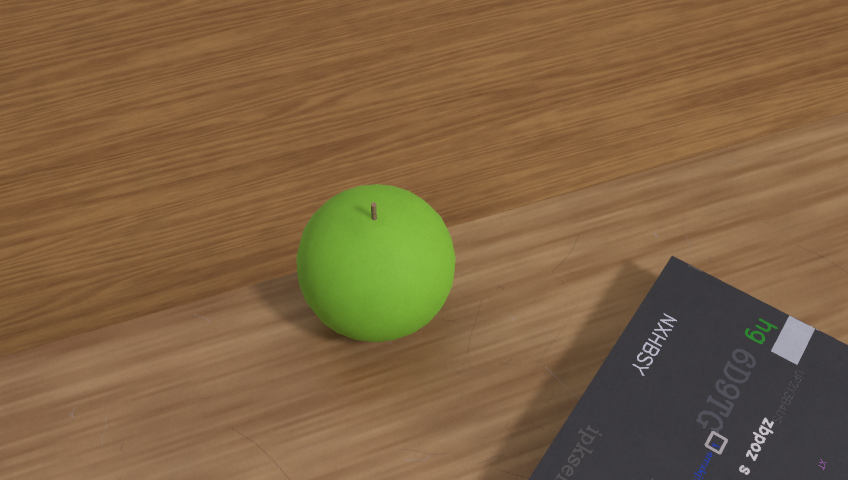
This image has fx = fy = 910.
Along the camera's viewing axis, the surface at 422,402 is 45cm out.
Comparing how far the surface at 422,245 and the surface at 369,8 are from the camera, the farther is the surface at 369,8.
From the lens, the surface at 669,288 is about 46cm away.
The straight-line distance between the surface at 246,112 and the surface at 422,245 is 149cm.
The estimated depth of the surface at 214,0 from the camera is 205cm.
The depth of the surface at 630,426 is 41cm.
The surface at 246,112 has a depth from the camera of 184cm.
